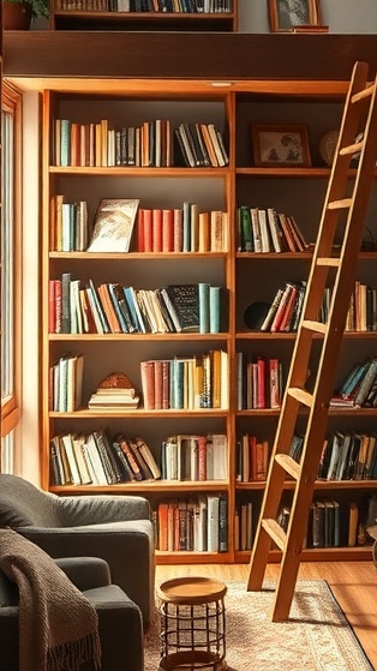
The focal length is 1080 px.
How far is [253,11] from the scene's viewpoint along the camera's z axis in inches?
222

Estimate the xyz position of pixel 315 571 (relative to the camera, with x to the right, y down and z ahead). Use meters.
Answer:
(0.63, 1.16, 5.44)

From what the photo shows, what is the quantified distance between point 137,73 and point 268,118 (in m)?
1.04

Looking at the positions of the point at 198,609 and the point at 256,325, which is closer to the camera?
the point at 198,609

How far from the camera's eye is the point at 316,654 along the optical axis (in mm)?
4296

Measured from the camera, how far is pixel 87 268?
5.79 metres

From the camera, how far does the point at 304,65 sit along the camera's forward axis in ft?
16.2

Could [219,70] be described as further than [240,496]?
No

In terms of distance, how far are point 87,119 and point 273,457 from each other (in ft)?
6.74

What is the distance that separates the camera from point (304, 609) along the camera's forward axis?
15.9 feet

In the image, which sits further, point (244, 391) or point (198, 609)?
point (244, 391)

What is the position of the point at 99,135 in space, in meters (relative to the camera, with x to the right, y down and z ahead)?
(-0.45, -1.01, 5.43)

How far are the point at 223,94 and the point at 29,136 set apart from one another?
104cm

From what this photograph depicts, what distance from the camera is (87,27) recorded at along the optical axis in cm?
555

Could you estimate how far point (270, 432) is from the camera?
5.86 m

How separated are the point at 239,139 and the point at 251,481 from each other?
70.5 inches

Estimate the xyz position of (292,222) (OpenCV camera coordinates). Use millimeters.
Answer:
(533, -579, 5521)

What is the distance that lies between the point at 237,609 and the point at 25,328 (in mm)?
1846

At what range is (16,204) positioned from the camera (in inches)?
222

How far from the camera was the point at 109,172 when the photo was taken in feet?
17.7

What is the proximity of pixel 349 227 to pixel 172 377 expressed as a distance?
1468 mm
